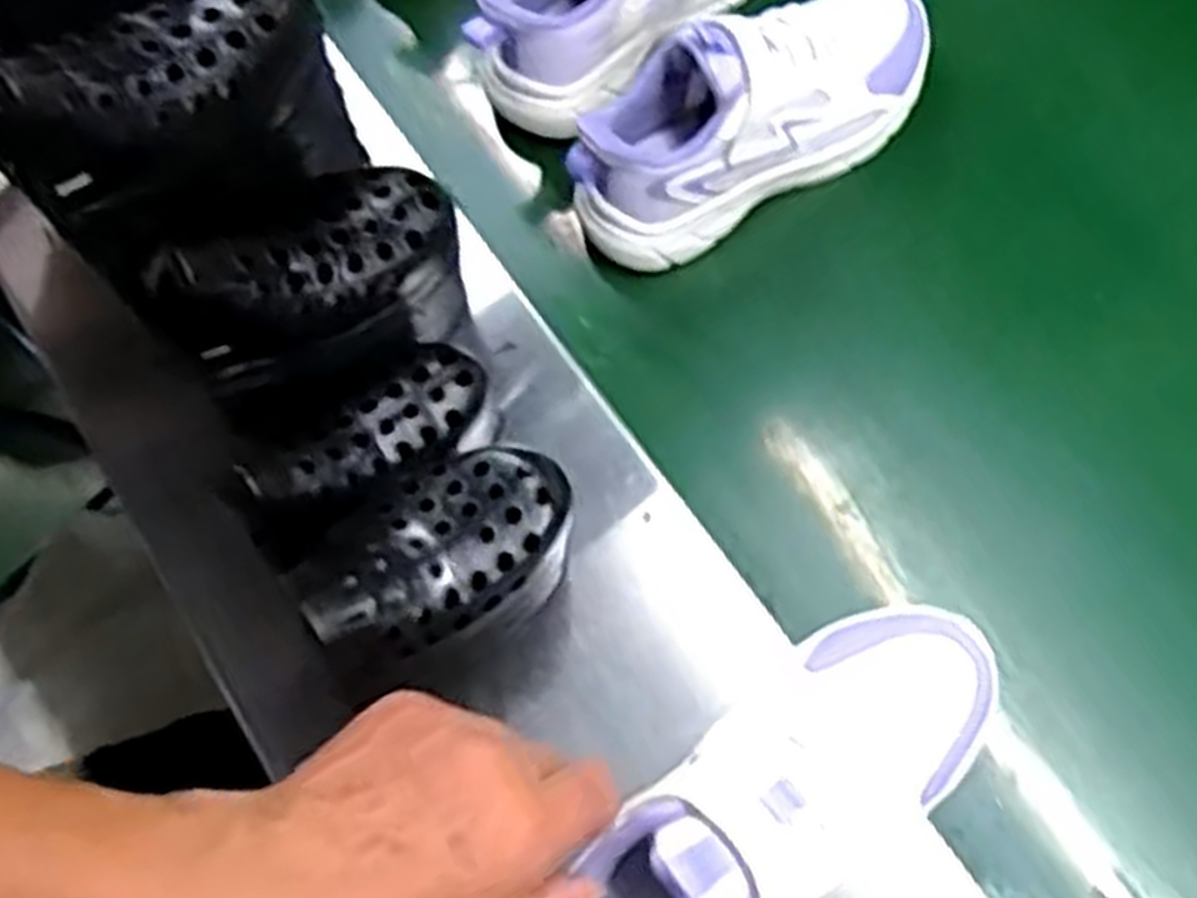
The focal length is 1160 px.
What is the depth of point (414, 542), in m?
0.462
